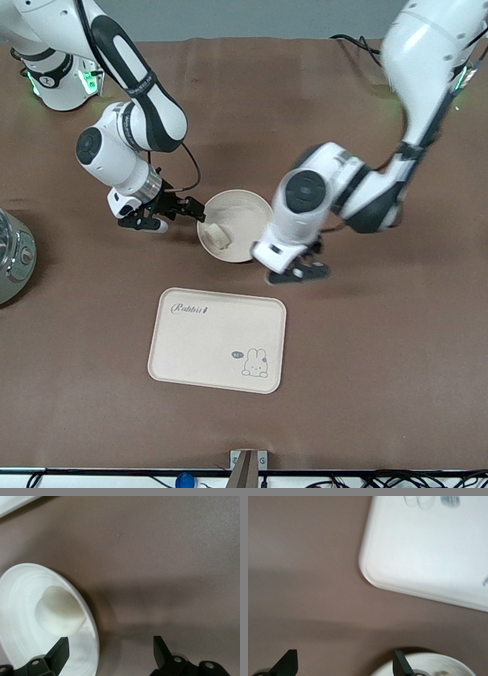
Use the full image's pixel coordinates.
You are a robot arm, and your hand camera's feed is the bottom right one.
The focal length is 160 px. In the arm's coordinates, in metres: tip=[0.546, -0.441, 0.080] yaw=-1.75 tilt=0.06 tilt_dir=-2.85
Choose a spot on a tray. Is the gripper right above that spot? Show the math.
Tray: pixel (429, 550)
Going straight down, the gripper lands at: (346, 631)
Gap right in the image ≈ 0.121 m
Gap up in the image ≈ 0.118 m
Image right, in the arm's axes = (cos(yaw), sin(yaw)) = (cos(-1.75), sin(-1.75)) = (-0.178, -0.984)
Image up, in the arm's axes = (-sin(yaw), cos(yaw)) = (0.984, -0.178)
Move = gap right * image right + gap up * image up = 0.121 * (-0.178, -0.984) + 0.118 * (0.984, -0.178) = (0.095, -0.140) m
Goal = tip + move = (0.546, -0.441) + (0.095, -0.140) = (0.641, -0.581) m
Length of the move = sqrt(0.095^2 + (-0.140)^2) = 0.169 m
Lined up (within 0.02 m)? 0.169 >= 0.02, so no
